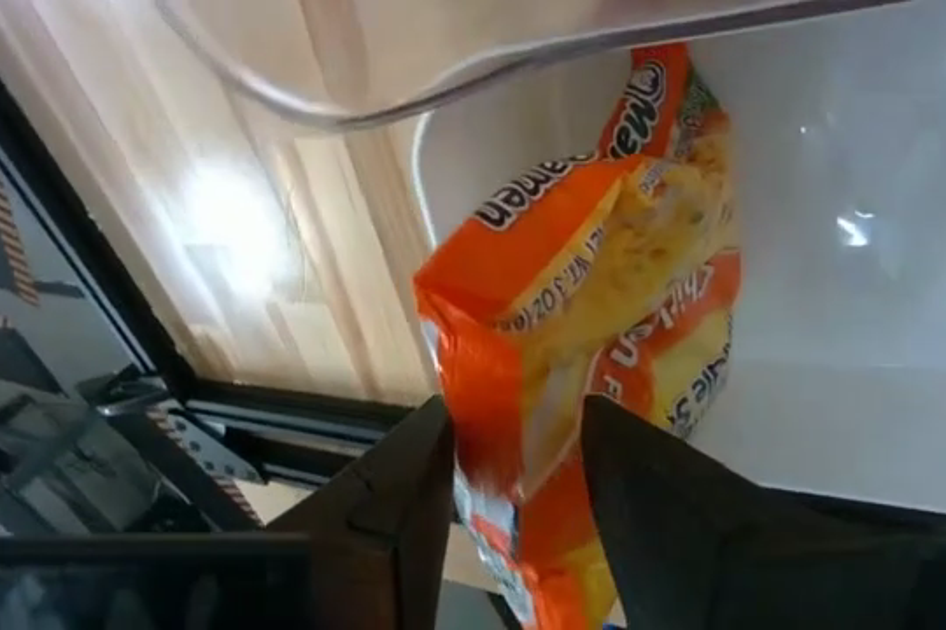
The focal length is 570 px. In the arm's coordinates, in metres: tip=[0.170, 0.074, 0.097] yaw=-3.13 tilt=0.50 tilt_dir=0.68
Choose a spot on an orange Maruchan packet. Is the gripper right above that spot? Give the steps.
Orange Maruchan packet: at (605, 300)
Going straight down, the gripper lands at: (519, 419)
Error right in the picture: about 0.010 m
Error up in the picture: about 0.019 m
Picture right, in the arm's axes = (cos(yaw), sin(yaw)) = (cos(-3.13), sin(-3.13)) = (-1.000, -0.012)
Picture up, in the arm's axes = (-sin(yaw), cos(yaw)) = (0.012, -1.000)
Move = error right * picture right + error up * picture up = 0.010 * (-1.000, -0.012) + 0.019 * (0.012, -1.000) = (-0.010, -0.019) m
New position = tip + move = (0.170, 0.074) + (-0.010, -0.019) = (0.160, 0.055) m
Length of the move = sqrt((-0.010)^2 + (-0.019)^2) = 0.021 m
Lined up (within 0.02 m)? 0.021 >= 0.02, so no
